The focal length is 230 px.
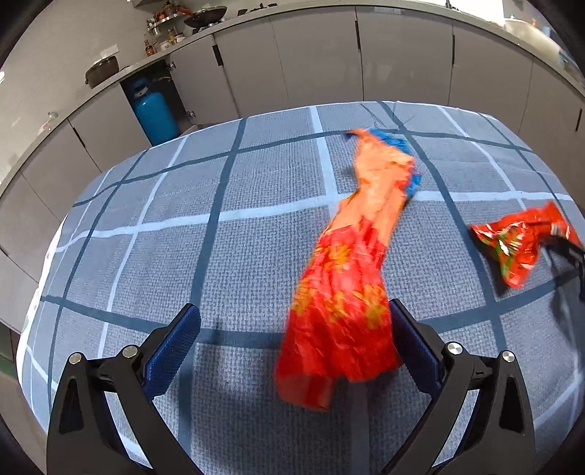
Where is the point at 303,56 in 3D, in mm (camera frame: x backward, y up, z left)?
(-854, 916, -69)

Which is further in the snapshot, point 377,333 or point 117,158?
point 117,158

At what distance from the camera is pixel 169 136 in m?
1.43

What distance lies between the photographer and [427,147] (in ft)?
0.66

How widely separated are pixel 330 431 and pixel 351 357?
54 mm

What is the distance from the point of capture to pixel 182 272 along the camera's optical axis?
0.17 meters

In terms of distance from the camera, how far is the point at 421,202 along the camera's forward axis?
6.34 inches

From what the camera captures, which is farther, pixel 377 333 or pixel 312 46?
pixel 312 46

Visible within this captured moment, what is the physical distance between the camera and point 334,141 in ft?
0.74

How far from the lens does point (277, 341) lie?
12.3cm

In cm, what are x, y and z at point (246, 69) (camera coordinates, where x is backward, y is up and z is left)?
(-101.3, 98.5, 24.8)

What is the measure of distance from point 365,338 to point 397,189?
9.8 cm

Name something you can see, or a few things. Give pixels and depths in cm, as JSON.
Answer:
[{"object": "orange wrapper", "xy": [347, 278], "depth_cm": 9.3}]

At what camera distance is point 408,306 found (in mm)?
119

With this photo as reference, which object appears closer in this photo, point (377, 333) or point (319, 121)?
point (377, 333)

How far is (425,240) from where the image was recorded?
0.465 feet

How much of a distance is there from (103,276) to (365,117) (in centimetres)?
36.7

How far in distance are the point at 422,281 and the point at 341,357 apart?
0.08 metres
